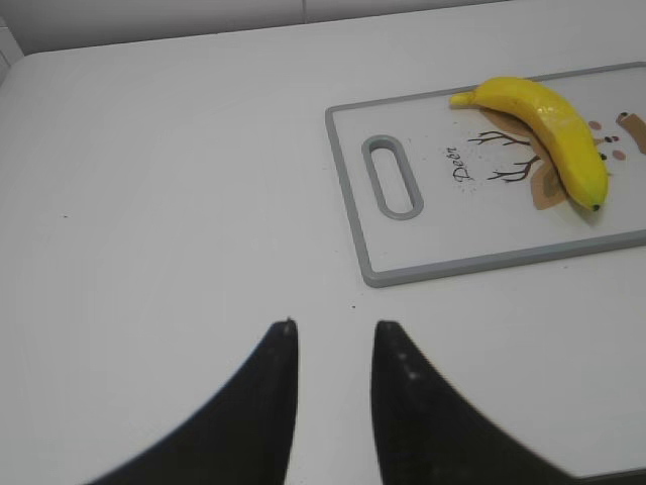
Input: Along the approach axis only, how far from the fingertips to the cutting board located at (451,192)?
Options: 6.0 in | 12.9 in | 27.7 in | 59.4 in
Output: 12.9 in
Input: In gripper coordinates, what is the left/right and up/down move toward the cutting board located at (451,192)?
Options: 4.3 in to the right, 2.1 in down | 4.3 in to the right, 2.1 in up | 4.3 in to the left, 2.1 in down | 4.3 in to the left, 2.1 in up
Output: 4.3 in to the right, 2.1 in down
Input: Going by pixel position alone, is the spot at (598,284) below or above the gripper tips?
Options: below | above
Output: above
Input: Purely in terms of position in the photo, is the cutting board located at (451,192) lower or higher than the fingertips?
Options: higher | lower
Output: higher
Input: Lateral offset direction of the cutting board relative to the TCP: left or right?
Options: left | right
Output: right
